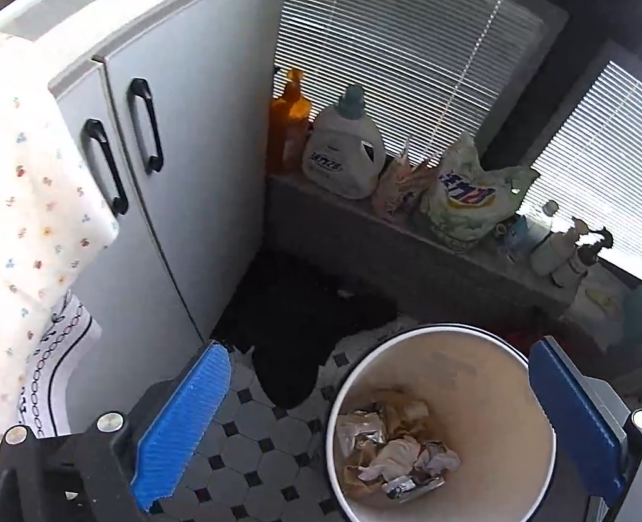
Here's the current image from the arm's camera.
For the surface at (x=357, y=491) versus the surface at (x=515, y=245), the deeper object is the surface at (x=515, y=245).
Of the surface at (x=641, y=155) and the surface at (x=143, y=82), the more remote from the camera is the surface at (x=641, y=155).
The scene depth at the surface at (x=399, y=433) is 51 cm.
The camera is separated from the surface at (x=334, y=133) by 71 cm.
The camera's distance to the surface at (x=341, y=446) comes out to 49 cm.
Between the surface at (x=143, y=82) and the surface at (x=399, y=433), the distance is 53 cm.
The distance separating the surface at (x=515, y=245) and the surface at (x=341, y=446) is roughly 56 cm.
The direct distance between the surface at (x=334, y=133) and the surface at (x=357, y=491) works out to 61 cm.
